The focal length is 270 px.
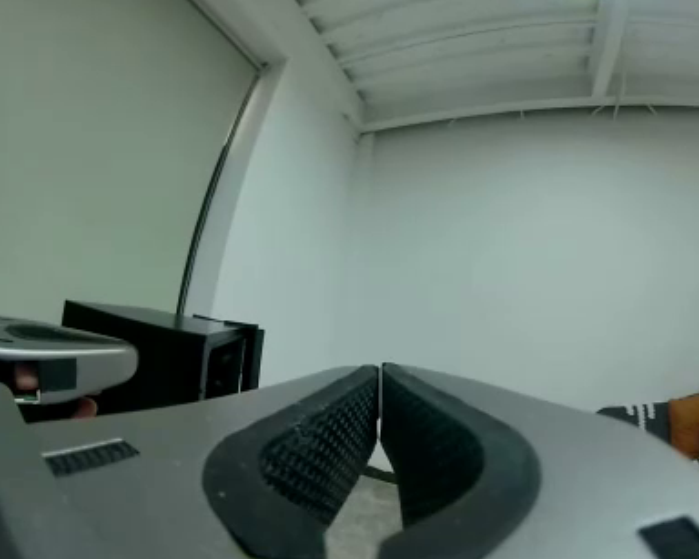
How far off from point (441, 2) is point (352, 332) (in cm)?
233.8

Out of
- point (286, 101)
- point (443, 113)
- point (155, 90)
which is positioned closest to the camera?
point (155, 90)

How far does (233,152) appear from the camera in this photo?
1388mm

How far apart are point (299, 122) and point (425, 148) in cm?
106.1

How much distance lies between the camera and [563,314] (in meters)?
1.42

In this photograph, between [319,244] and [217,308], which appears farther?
[319,244]

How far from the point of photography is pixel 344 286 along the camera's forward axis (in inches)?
85.90

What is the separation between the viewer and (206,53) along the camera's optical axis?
1.14m

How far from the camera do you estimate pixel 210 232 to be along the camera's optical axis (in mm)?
1330

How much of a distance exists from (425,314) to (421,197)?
881 millimetres

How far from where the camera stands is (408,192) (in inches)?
80.12

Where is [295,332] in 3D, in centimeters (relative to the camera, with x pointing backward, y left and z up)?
(-178.0, 34.6, -34.3)

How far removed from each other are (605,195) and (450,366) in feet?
5.17

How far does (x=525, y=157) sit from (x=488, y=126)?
410 mm

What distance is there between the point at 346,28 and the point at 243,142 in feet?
3.56

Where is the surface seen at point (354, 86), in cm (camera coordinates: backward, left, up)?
(-191.1, -0.8, 159.1)

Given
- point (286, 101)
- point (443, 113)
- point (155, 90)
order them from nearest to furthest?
point (155, 90) < point (286, 101) < point (443, 113)

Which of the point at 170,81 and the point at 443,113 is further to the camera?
the point at 443,113

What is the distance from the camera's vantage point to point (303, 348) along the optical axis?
1858mm

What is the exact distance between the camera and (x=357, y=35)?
4.654ft

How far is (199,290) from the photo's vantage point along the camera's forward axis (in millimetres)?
1285

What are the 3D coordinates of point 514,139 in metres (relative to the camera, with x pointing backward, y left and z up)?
(-1.662, -1.251, 1.034)
